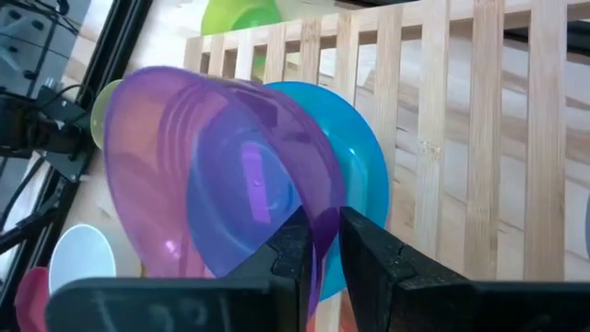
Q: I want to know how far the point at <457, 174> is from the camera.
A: 30.0 centimeters
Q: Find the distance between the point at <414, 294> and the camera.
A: 5.0 centimeters
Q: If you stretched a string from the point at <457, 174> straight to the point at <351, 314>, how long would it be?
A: 19.1 centimeters
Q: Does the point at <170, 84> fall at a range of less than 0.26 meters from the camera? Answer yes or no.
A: yes
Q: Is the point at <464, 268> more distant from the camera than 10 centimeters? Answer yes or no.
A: yes
